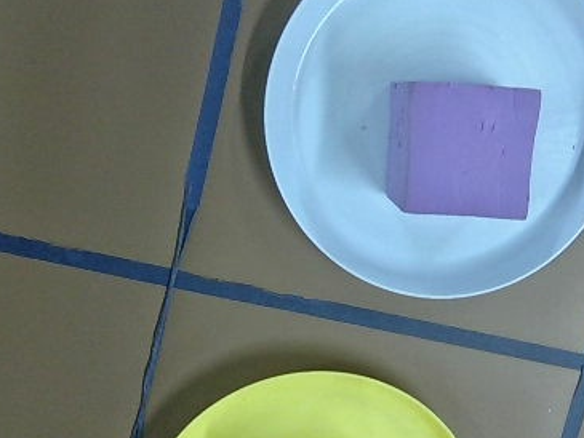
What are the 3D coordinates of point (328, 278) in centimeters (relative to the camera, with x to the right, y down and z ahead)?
(2.0, 3.3, 40.3)

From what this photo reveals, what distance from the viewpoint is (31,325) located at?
0.405 m

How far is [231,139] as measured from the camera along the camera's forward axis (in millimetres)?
390

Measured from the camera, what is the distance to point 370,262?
39.4cm

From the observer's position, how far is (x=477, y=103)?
0.323m

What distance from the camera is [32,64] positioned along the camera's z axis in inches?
15.09

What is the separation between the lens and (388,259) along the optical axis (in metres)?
0.396

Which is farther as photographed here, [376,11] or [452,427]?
[452,427]

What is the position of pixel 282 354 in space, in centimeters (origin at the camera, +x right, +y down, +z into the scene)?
(-0.5, 7.4, 40.9)

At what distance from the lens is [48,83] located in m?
0.385

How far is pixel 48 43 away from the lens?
1.253 ft

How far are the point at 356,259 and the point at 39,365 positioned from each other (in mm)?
176

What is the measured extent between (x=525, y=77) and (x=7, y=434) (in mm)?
336

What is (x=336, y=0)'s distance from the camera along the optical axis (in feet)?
1.221

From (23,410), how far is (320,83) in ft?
0.769

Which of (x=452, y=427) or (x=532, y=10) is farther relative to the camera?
(x=452, y=427)

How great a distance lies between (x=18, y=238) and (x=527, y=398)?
0.291 m

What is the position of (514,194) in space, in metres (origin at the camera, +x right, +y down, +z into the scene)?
(0.101, -0.011, 0.330)

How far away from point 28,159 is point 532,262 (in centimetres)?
26.9

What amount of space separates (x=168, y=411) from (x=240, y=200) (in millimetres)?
123
